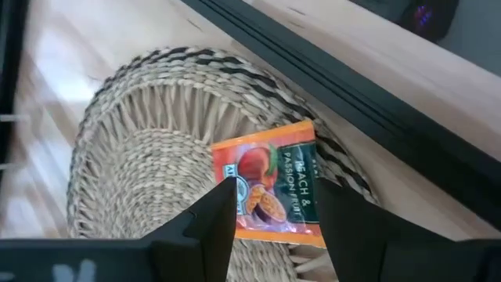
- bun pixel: no bun in view
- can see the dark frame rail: true
